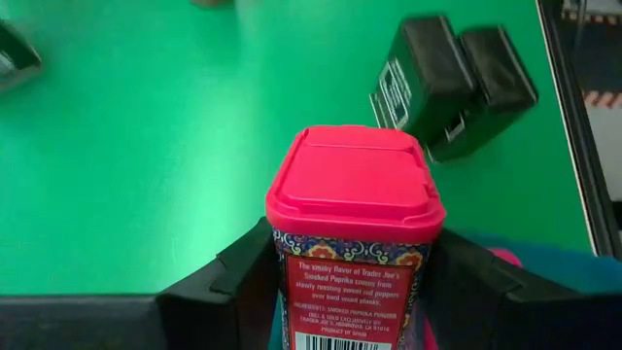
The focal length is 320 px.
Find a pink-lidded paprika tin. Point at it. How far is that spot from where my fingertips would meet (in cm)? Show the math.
Where the fingertips would meet: pixel (343, 233), depth ≈ 11.0 cm
Pink-lidded paprika tin: pixel (355, 210), depth ≈ 7.9 cm
Forward = object depth - fingertip depth = 7.9 - 11.0 = -3.1 cm
Right of the fingertips ≈ 0.0 cm
Down from the fingertips ≈ -1.1 cm
Straight-line distance = √(forward² + right² + down²) = √((-3.1)² + 0.0² + (-1.1)²) = 3.3 cm
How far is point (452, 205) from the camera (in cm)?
24.0
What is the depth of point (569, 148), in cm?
26.4
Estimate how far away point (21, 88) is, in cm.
24.4
